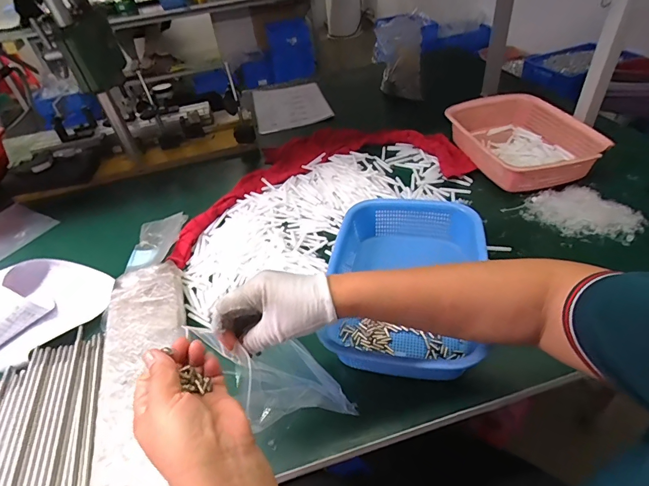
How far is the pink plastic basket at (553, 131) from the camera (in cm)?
79.4
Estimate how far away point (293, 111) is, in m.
1.18
